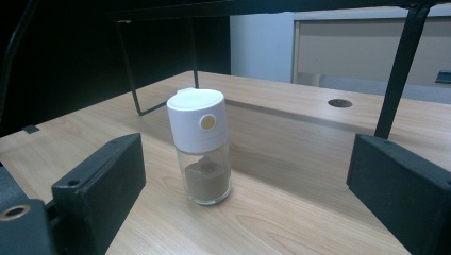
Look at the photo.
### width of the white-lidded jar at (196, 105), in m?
I'd estimate 0.071 meters.

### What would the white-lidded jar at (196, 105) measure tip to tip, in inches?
6.9 inches, roughly.

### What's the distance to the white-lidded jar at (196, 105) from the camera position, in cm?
About 29.0 centimeters from the camera.

